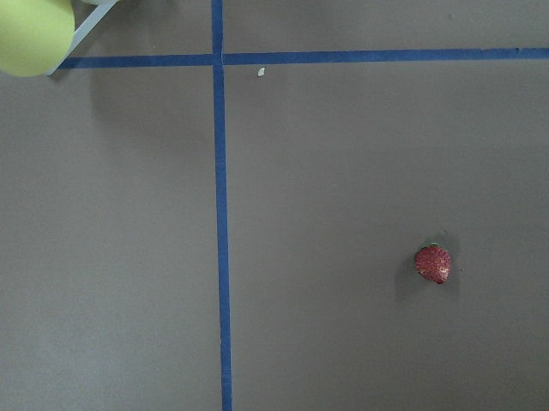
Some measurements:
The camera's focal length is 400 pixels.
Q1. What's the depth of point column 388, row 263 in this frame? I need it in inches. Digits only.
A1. 14.7

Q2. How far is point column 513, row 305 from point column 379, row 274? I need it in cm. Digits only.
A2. 12.9

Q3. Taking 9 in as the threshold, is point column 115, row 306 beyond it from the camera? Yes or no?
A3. yes

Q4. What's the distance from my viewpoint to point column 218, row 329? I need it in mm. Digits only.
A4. 384

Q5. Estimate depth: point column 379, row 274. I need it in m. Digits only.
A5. 0.374

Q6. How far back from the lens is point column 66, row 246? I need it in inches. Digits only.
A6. 14.9

